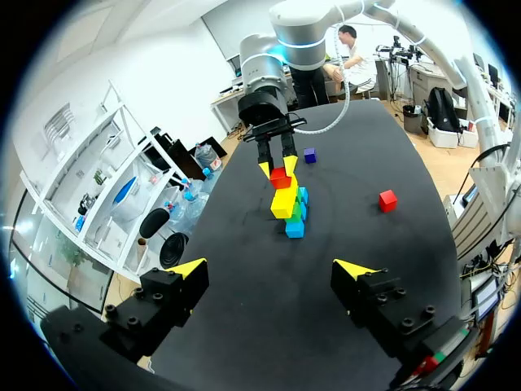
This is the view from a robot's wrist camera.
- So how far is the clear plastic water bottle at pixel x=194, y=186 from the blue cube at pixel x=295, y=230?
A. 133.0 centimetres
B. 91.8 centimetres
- A
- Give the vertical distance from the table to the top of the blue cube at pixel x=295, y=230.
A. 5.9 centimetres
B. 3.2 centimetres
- B
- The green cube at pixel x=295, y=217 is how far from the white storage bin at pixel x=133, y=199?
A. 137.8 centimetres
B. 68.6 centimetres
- A
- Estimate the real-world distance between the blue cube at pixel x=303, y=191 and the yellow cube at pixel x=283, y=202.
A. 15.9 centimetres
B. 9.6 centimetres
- B
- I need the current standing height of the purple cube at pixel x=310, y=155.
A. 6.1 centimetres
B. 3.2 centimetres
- B
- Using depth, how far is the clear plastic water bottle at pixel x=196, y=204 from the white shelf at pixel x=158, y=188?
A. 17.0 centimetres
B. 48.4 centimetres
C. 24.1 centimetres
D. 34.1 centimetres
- B
